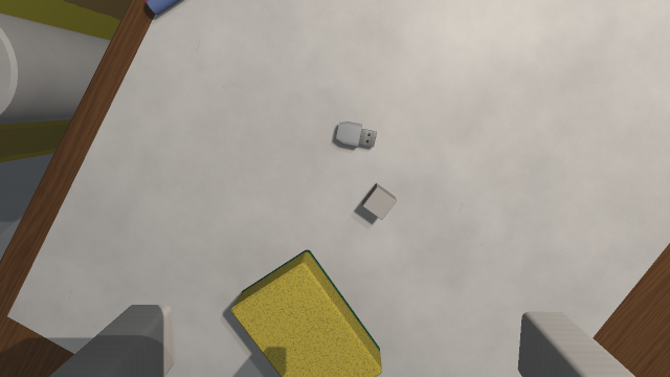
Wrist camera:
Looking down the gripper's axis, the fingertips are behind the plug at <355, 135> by 9.5 in.
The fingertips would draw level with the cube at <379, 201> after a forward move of 9.2 in.
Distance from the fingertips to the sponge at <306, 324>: 9.7 in.
